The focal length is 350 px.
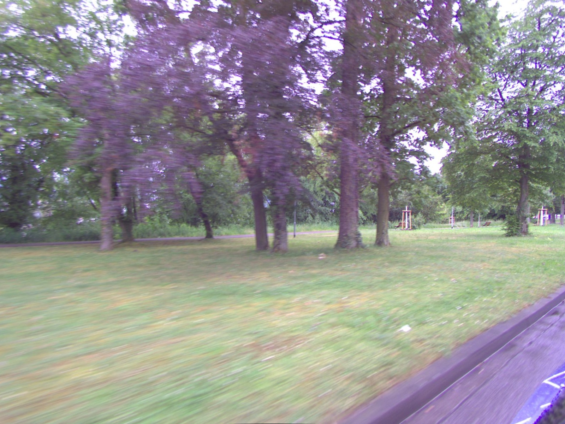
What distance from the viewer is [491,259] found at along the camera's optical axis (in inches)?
363

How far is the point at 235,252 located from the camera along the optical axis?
13.4m

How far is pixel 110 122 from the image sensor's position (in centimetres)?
675

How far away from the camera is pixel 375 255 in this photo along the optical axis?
975 cm

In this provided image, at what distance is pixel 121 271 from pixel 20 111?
5941 mm

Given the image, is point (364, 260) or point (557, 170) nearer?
point (364, 260)

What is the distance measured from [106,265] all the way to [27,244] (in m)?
9.90

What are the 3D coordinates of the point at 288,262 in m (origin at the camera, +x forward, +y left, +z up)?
(9.43, -0.16, -1.30)

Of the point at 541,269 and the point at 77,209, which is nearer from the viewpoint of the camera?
the point at 541,269

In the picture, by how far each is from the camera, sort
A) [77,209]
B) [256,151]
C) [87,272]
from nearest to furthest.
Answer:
[256,151], [87,272], [77,209]

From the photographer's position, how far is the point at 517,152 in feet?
69.1

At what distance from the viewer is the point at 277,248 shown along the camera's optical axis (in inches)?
468

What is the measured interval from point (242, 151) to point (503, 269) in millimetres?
6166

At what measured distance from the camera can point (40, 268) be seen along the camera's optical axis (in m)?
9.41

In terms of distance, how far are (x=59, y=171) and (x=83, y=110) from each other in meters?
11.0

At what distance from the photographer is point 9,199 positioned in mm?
22240

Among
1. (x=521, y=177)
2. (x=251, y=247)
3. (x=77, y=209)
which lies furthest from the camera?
(x=77, y=209)

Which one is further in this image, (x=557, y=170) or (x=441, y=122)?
(x=557, y=170)

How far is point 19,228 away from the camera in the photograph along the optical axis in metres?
22.5

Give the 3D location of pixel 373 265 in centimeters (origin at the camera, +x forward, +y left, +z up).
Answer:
(836, -215, -121)

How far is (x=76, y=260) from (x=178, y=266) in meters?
3.90

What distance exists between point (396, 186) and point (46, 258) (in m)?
13.9

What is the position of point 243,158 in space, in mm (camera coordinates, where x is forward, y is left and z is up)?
(7341, 822, 1075)
